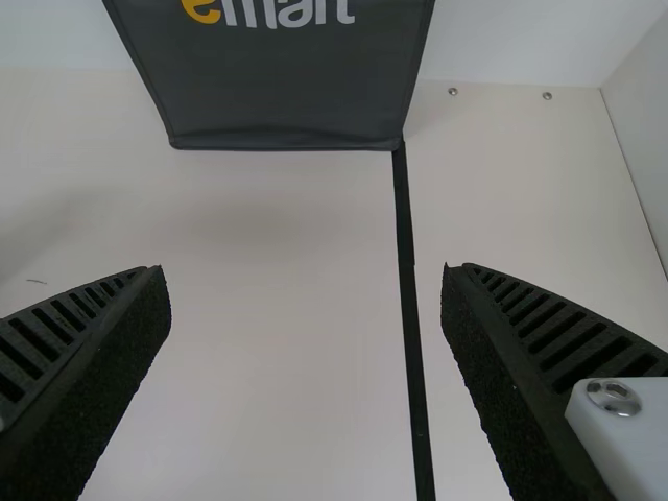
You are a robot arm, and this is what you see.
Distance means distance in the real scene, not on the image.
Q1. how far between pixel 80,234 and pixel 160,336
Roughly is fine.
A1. 435 mm.

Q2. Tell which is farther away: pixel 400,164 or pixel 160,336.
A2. Pixel 400,164.

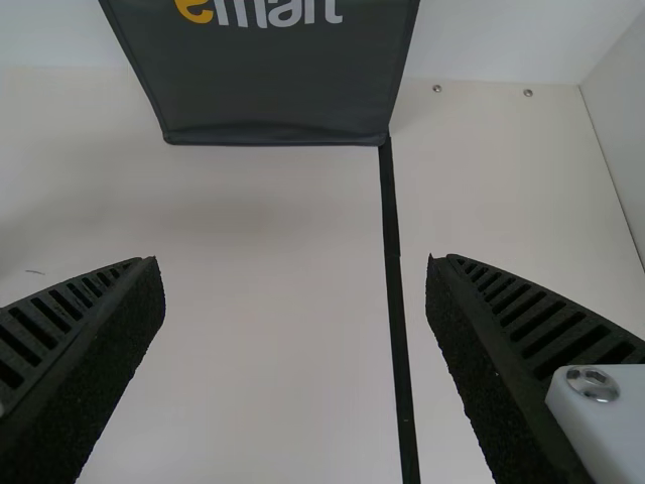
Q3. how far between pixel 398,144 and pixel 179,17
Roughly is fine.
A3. 306 mm.

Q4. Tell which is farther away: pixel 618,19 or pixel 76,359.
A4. Pixel 618,19.

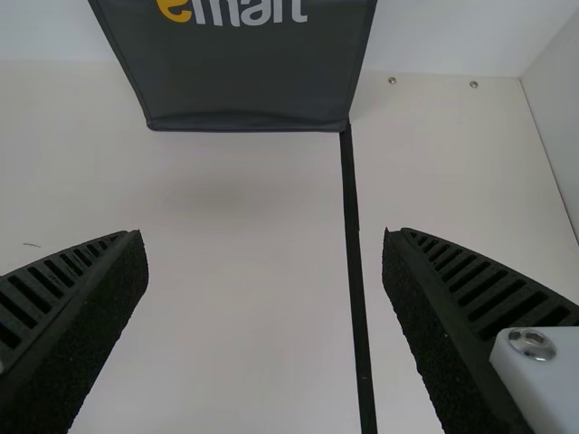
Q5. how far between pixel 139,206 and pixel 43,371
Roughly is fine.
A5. 435 mm.

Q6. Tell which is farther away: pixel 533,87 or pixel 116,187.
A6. Pixel 533,87.

